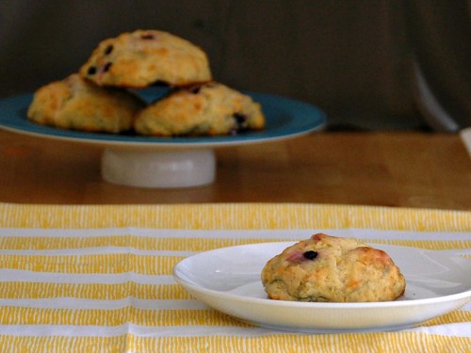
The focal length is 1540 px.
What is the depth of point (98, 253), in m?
0.91
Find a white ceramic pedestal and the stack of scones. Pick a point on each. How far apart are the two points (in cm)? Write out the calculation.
White ceramic pedestal: at (158, 168), depth ≈ 123.2 cm
Stack of scones: at (137, 72), depth ≈ 117.4 cm
Gap in the image plane ≈ 7.4 cm
Depth gap = 123.2 − 117.4 = 5.8 cm
Distance = √(gap in the image plane² + depth gap²) = √(7.4² + 5.8²) = 9.4 cm
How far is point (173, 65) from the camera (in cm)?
118.9
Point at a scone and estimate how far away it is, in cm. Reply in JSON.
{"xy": [332, 273], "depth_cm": 79.5}
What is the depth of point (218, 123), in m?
1.21
